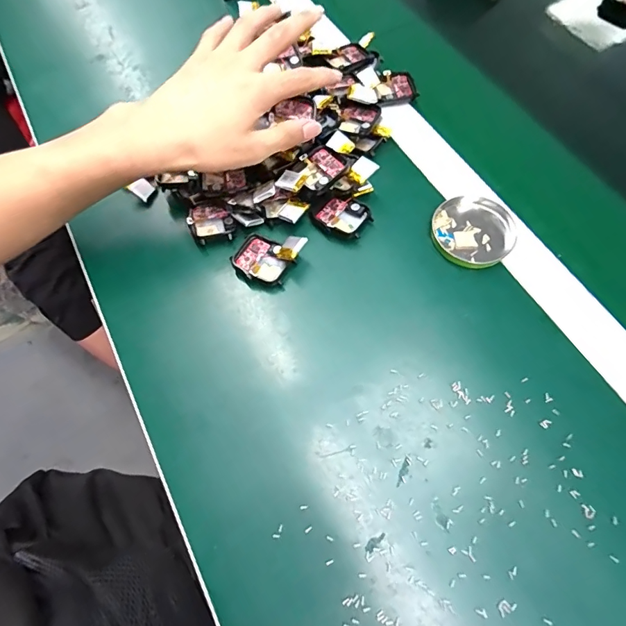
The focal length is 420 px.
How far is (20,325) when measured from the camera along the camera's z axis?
1110mm

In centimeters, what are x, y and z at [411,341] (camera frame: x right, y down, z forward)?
(7.3, 2.1, 31.2)

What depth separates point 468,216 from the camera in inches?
13.94

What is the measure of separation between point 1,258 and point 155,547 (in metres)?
0.263

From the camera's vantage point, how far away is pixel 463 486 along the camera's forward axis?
268mm

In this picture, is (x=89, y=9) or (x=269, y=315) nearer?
(x=269, y=315)

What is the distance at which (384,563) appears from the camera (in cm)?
25.3

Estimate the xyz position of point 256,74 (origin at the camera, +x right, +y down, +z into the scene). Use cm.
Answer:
(-4.1, -17.2, 30.2)

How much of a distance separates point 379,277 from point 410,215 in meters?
0.068

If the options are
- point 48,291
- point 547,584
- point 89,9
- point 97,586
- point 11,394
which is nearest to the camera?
point 547,584

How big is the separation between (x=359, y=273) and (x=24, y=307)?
1.125 metres

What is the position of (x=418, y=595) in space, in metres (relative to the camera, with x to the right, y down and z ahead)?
(0.062, 0.165, 0.246)

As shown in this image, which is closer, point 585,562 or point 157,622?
point 585,562

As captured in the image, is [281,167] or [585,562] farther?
[281,167]

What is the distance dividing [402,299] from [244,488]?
0.587 feet

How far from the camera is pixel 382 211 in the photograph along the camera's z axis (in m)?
0.362

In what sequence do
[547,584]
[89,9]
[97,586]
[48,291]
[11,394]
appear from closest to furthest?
1. [547,584]
2. [97,586]
3. [89,9]
4. [48,291]
5. [11,394]

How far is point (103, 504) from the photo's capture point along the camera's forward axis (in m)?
0.394

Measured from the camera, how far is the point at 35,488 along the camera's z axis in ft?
1.363

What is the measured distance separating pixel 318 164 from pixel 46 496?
0.406 metres

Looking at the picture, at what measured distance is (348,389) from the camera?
29.7 centimetres

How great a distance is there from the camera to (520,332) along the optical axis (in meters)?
0.312

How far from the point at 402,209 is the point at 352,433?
0.645ft
